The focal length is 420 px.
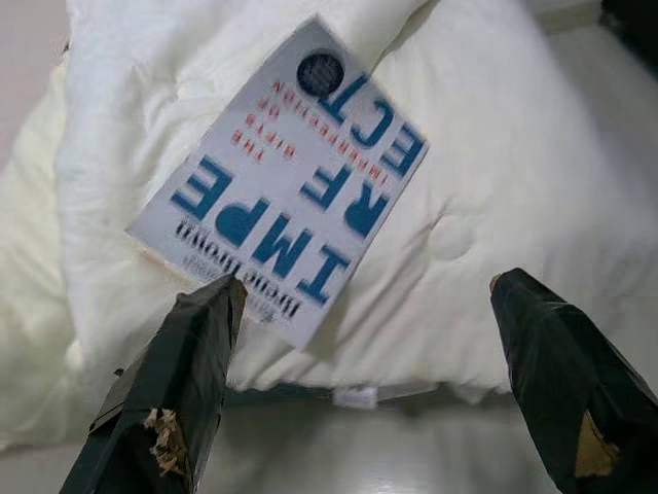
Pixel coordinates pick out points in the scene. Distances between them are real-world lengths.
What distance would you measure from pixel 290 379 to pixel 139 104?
10.03 inches

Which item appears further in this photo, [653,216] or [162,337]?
[653,216]

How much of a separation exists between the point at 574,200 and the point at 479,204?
7.9 cm

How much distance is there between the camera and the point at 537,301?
0.286 feet

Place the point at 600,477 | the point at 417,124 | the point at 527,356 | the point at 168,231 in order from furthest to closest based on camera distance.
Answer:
the point at 417,124 > the point at 168,231 > the point at 527,356 > the point at 600,477

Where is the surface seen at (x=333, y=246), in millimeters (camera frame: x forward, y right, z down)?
(301, 3, 4)

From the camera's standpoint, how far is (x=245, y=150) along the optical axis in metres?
0.283

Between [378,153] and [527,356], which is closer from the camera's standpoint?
[527,356]

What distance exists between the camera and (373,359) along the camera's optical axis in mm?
332

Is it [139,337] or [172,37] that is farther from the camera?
[172,37]

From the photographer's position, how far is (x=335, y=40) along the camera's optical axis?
28.3 centimetres

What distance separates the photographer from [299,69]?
288 mm

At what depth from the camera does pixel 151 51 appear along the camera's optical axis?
1.232 feet

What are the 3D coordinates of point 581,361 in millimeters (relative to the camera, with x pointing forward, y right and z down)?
(70, 43, 20)

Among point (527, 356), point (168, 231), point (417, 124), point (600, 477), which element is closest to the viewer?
point (600, 477)

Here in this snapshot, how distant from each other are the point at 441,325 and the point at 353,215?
112 millimetres

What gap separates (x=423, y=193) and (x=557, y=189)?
0.106 metres

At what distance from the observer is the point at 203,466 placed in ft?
0.261

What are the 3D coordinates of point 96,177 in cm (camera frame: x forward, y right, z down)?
(30.6, -17.3, -4.7)

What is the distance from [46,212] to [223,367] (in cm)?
30.8

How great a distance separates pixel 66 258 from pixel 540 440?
30.9cm

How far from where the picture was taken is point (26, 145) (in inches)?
14.48

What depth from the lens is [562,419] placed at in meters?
0.074
